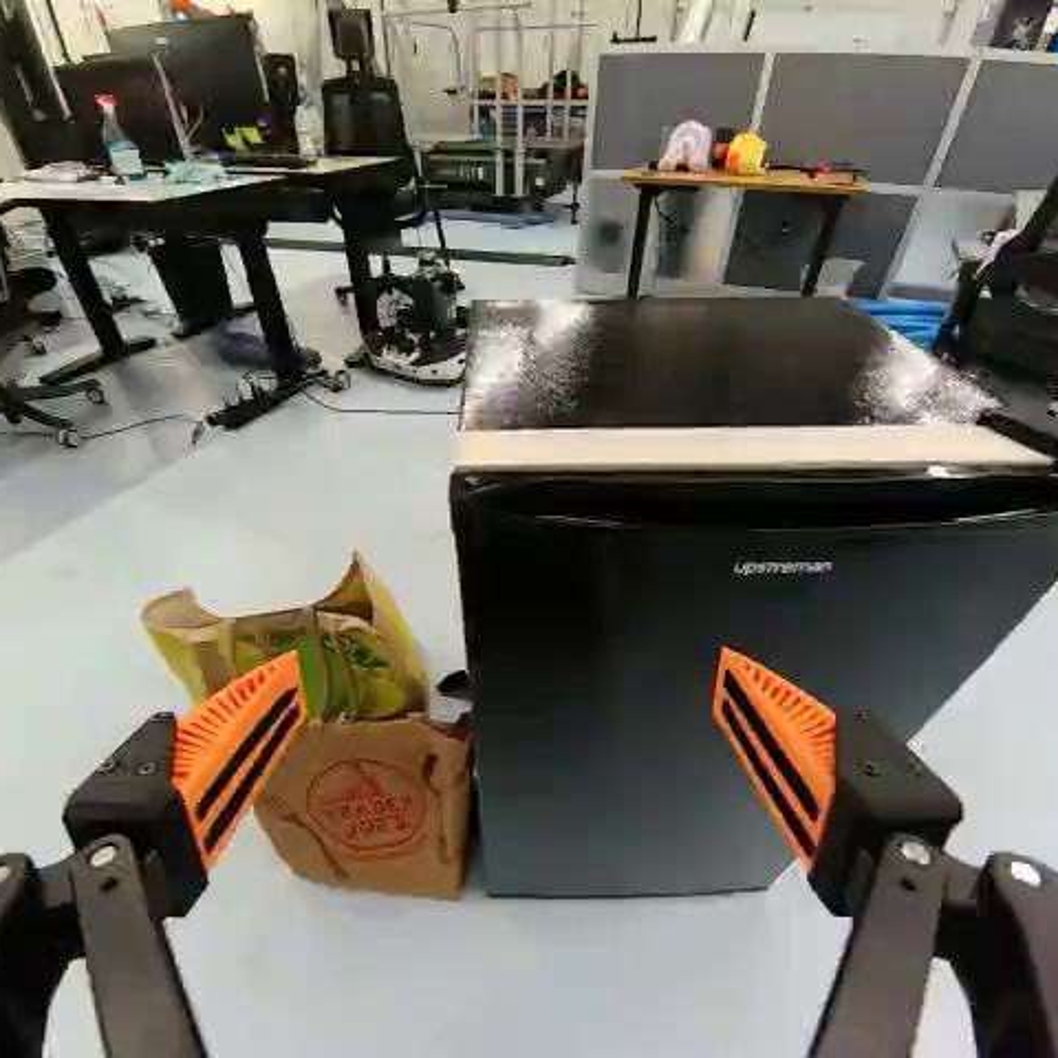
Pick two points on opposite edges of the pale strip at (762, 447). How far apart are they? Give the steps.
Actual size ≈ 41.1 cm
Opposite edges: (455, 450), (1025, 445)
Size in pixels = √((1025 - 455)² + (450 - 445)²) = 570 px
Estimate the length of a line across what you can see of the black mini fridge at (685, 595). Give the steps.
Actual size ≈ 44.2 cm
Opposite edges: (461, 595), (1041, 595)
Size in pixels = 1041 - 461 = 580 px
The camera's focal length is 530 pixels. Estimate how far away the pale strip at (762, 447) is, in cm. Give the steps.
Distance = focal length · actual size / size in pixels = 530 · 41.1 / 570 = 38.2 cm
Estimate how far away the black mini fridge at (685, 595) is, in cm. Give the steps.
Distance = focal length · actual size / size in pixels = 530 · 44.2 / 580 = 40.4 cm
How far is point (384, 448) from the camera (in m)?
1.859
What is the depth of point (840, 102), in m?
2.246
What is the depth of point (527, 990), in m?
0.734
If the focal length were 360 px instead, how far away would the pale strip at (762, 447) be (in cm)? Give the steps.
Distance = focal length · actual size / size in pixels = 360 · 41.1 / 570 = 26.0 cm
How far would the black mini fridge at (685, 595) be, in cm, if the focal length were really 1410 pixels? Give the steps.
Distance = focal length · actual size / size in pixels = 1410 · 44.2 / 580 = 107.5 cm
